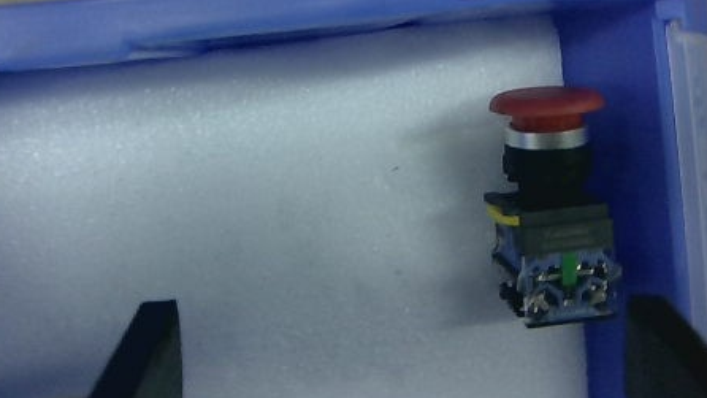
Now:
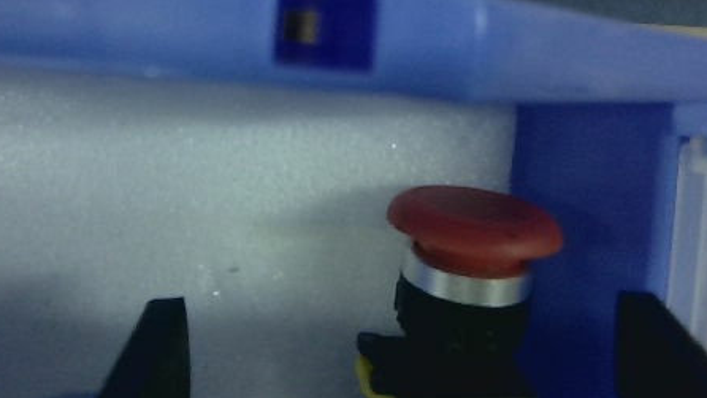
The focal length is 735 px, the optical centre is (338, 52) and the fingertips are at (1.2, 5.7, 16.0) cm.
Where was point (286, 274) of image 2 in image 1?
[428, 167]
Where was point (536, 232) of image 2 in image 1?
[587, 96]
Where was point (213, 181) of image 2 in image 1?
[370, 114]
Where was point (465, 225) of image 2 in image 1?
[542, 100]
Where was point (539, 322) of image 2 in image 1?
[597, 160]
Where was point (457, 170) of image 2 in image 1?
[526, 77]
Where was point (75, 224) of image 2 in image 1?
[290, 156]
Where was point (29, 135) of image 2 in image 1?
[250, 106]
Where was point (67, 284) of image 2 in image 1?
[293, 197]
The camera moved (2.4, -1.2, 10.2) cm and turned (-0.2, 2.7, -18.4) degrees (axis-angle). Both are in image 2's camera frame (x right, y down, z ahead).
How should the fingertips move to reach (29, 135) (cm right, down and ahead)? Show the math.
Same point in image 1: (250, 106)
Lens distortion: small
Corrected for the turn = (250, 106) rotated by (0.2, -2.7, 18.4) degrees = (203, 68)
Shift in x = 203 - 29 = 174 px
Pixels from centre = 203 - 338 = -135 px
Depth = (focal length * move right - pixels from centre * move ahead) / shift = (735 * 2.4 - (-135) * 10.2) / 174 = (1764 - (-1377)) / 174 = 3141 / 174 = 18.1 cm
Right of the camera = (x - centre x) * depth / focal length = (29 - 338) * 18.1 / 735 = -7.6 cm
Down from the camera = (y - centre y) * depth / focal length = (135 - 52) * 18.1 / 735 = 2.0 cm
From the fingertips = (right, down, depth) - fingertips = (-7.6, 2.0, 18.1) - (1.2, 5.7, 16.0) = (-8.8, -3.7, 2.1) cm
Between the fingers? no
